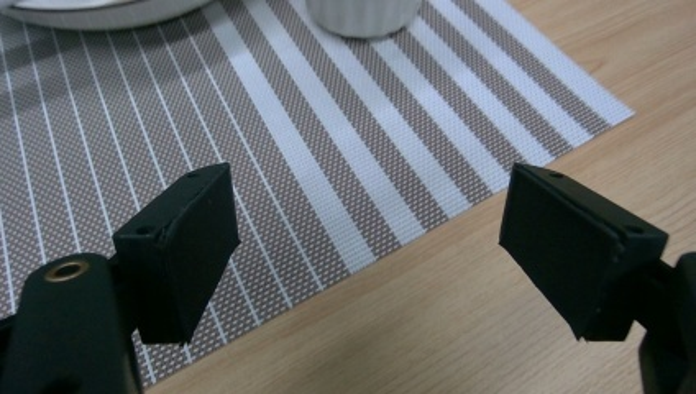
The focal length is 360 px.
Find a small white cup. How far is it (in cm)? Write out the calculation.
Location: (353, 18)
Opposite edges: (314, 18), (412, 18)
Apparent size = 412 - 314 = 98 px
Physical size ≈ 5.1 cm
Depth = focal length · physical size / apparent size = 360 · 5.1 / 98 = 18.7 cm
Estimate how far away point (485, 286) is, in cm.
13.2
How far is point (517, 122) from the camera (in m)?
0.162
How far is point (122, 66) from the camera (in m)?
0.180
